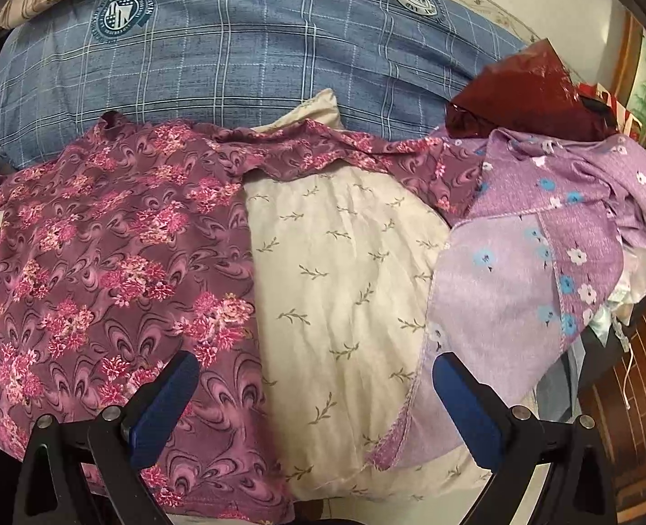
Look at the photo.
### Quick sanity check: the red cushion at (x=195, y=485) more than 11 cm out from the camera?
red cushion not found

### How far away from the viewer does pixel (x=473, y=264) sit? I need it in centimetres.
23.9

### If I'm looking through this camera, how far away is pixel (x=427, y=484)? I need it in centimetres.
15.2

